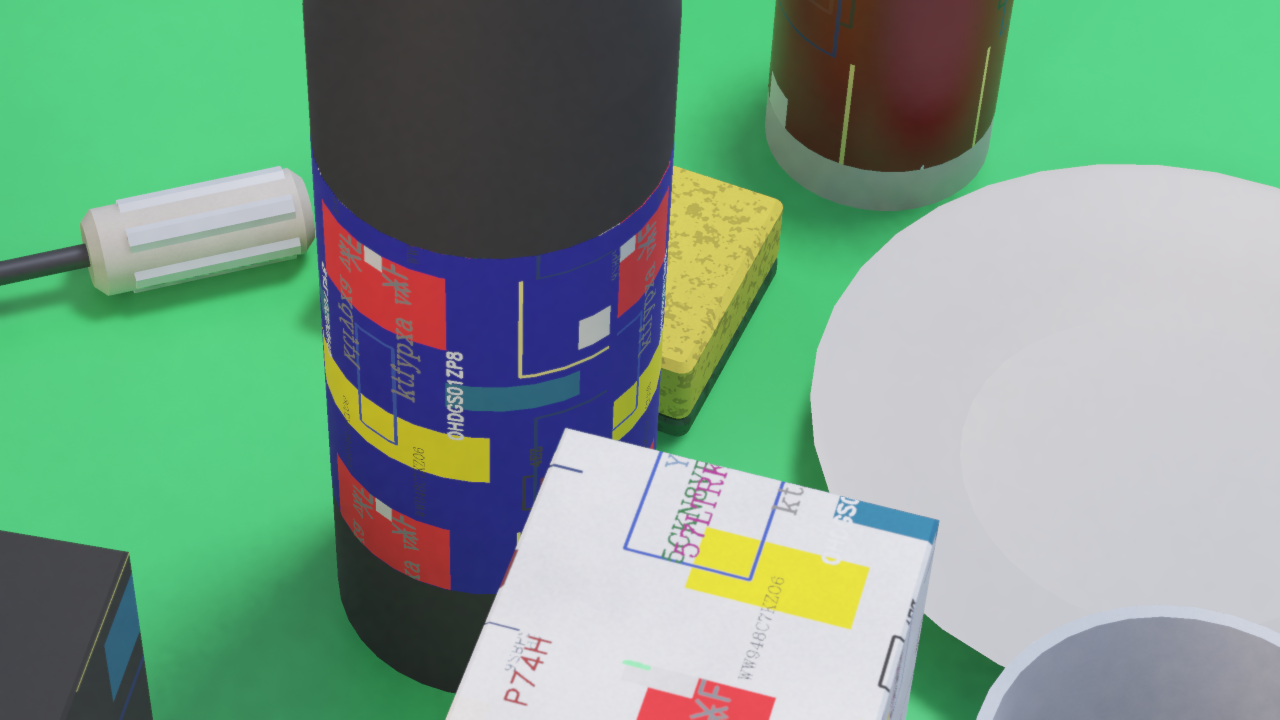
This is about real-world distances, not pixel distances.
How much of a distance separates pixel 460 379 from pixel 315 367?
0.159 meters

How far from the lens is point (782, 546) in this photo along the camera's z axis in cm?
52.0

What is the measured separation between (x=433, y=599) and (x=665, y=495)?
7.30 inches

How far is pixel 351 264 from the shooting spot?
2.083 ft

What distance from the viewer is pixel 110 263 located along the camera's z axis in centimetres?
79.2

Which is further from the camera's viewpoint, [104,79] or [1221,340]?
[104,79]

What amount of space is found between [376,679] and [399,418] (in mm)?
95

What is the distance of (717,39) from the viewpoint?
884mm

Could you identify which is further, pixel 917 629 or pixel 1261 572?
pixel 1261 572

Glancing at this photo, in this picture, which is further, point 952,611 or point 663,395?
point 663,395

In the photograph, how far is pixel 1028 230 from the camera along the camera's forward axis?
81.3 centimetres

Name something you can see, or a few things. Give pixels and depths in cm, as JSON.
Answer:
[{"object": "screwdriver", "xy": [183, 234], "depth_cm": 79.4}]

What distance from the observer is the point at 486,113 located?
0.587 meters

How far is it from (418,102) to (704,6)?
0.316 m

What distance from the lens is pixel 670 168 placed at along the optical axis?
0.638 metres

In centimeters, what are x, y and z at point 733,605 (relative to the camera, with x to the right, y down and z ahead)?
(1.6, 4.1, 51.1)

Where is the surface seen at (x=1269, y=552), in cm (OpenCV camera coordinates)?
(15.6, 4.8, 75.9)

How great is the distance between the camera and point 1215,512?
2.517ft
